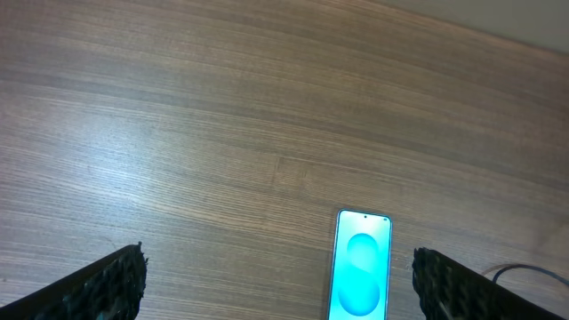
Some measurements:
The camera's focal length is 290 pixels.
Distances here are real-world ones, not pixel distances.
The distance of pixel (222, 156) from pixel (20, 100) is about 25.9 cm.
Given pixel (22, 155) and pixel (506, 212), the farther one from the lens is pixel (506, 212).
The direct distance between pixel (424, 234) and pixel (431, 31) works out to 31.9 cm.
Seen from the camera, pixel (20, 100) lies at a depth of 35.4 cm.
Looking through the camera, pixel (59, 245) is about 32.0 cm away.
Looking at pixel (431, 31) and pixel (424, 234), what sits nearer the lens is pixel (424, 234).
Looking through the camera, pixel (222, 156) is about 36.9 cm away.
